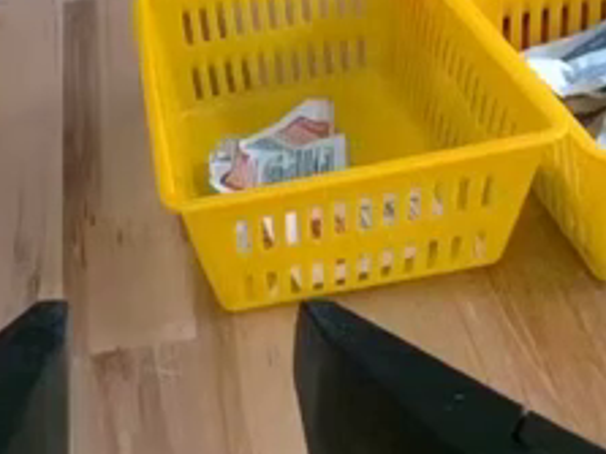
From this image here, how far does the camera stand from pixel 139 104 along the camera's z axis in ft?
1.291

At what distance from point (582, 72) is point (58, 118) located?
0.703 ft

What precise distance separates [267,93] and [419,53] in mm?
69

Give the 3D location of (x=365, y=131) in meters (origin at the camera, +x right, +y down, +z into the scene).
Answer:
(0.023, -0.038, 0.365)

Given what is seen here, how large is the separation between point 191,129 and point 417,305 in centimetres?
13.2

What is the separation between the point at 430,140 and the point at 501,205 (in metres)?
0.082

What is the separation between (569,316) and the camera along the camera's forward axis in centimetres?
28.6

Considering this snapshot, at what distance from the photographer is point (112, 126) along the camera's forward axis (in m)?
0.381

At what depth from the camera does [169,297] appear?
297 mm

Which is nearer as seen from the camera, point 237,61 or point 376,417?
point 376,417

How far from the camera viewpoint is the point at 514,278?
11.77 inches

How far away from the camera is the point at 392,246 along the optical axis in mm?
278

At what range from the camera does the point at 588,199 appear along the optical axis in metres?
0.272

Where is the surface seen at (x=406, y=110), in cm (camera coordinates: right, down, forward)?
(3.9, -4.7, 37.0)

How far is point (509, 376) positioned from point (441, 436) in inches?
7.87

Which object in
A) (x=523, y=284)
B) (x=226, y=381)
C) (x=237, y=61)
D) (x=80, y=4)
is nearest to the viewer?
(x=226, y=381)

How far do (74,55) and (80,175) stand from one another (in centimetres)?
10.8

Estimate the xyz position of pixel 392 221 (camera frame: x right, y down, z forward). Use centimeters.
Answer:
(2.4, -0.2, 26.9)

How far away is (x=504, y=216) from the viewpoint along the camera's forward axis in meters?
0.278

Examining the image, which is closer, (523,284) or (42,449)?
(42,449)

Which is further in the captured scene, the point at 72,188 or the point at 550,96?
the point at 72,188

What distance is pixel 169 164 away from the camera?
0.256 meters

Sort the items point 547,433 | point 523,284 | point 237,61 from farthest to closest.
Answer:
point 237,61
point 523,284
point 547,433
